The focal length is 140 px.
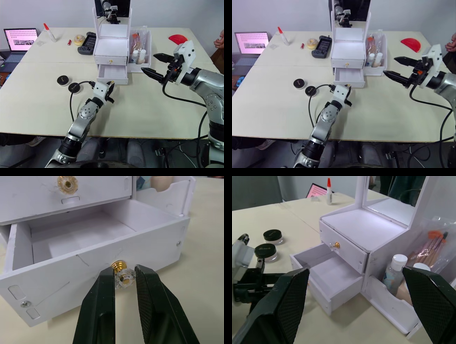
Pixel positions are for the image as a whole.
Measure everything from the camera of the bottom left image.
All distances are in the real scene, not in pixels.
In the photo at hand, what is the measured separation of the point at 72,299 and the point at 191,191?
25.4cm

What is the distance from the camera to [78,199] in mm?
149

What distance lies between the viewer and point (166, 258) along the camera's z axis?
0.435 ft

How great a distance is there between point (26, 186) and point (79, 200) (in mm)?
50

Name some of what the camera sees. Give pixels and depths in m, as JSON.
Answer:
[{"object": "knob", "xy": [122, 276], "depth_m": 0.096}]

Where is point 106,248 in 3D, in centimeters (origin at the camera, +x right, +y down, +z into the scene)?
(-0.4, -0.7, 9.2)

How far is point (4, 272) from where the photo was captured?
79 millimetres

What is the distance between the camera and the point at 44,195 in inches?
5.27

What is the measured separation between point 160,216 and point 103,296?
0.375 feet

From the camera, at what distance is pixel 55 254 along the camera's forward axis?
16.8 cm

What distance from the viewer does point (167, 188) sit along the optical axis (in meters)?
0.230

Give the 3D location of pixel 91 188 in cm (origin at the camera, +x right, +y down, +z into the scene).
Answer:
(-2.3, -7.7, 15.1)

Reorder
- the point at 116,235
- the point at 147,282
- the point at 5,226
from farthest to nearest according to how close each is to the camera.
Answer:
the point at 116,235 → the point at 5,226 → the point at 147,282

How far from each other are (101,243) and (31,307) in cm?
6.4

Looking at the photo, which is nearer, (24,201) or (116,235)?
(24,201)

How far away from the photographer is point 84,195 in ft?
0.494

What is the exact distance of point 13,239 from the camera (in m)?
0.114

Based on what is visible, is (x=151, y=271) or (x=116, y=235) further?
(x=116, y=235)
